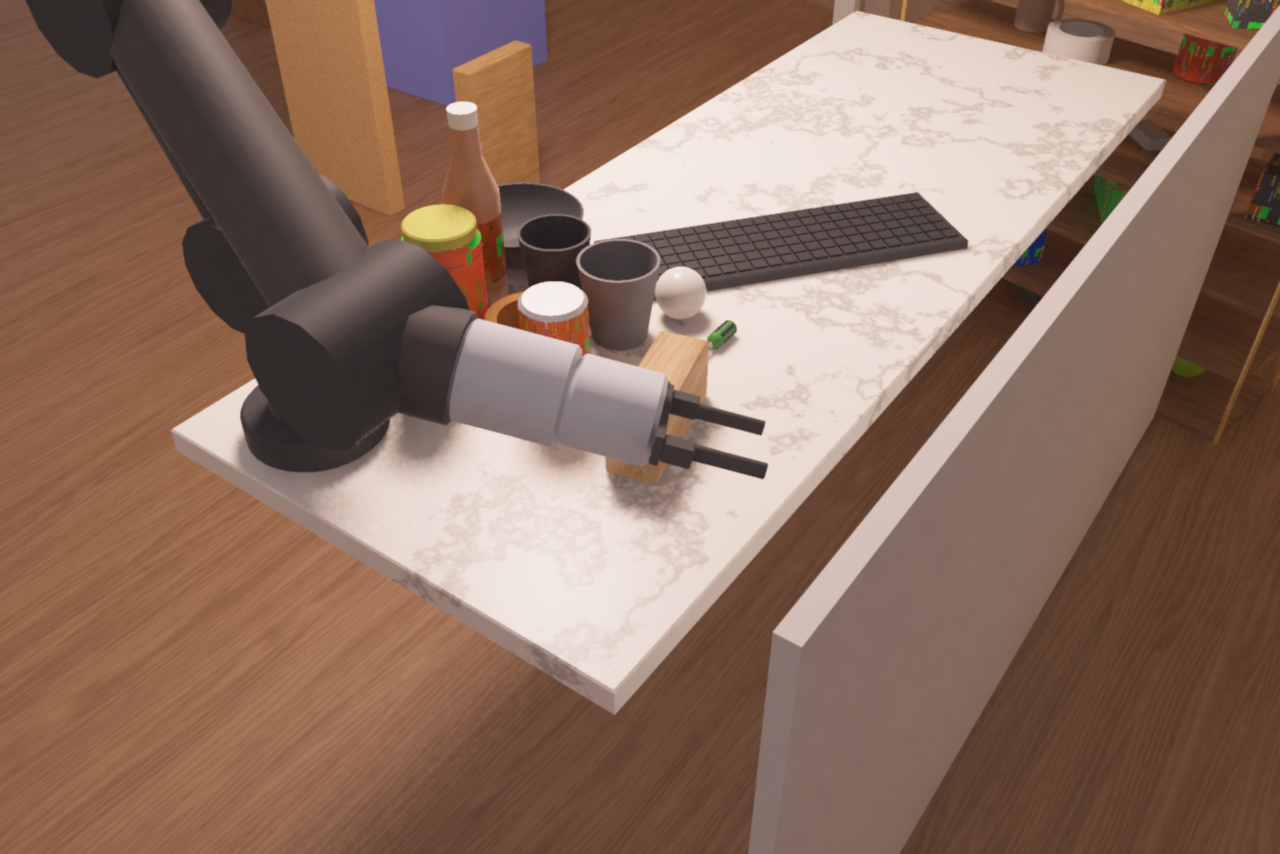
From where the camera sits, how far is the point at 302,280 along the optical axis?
0.749 meters

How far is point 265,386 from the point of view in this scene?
0.765m

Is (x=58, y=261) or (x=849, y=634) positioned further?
(x=58, y=261)

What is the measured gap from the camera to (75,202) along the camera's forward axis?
9.020ft

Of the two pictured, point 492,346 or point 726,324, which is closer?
point 492,346

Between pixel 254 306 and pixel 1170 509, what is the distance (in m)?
1.572

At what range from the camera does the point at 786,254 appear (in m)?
1.323

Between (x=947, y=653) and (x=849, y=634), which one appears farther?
(x=947, y=653)

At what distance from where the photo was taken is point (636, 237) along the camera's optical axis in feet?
4.436

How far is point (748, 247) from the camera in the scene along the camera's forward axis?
1333 millimetres

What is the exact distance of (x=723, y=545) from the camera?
97.4cm

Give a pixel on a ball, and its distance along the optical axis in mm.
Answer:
(680, 293), 1207 mm

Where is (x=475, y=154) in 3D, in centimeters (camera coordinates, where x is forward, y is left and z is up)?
(114.7, 16.8, 27.8)

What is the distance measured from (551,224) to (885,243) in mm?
406

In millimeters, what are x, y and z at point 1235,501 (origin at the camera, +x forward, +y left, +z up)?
(1914, -1015, -127)

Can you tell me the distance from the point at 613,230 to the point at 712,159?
23.7 cm

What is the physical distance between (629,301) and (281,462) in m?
0.377

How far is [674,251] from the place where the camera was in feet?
4.371
